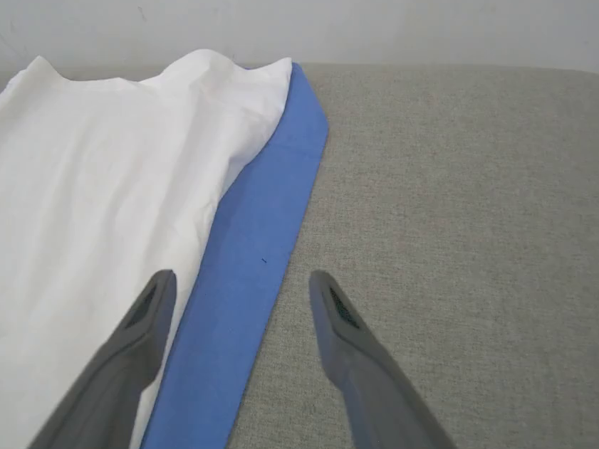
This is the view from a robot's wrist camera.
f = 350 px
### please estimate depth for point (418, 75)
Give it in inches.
That's 14.1 inches.

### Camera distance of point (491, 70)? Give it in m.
Depth: 0.368 meters.

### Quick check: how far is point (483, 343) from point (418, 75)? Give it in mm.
They're about 261 millimeters apart.

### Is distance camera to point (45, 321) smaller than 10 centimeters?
no

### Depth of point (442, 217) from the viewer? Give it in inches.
About 9.7 inches.

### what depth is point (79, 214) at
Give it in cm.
I'd say 23.4 centimeters.

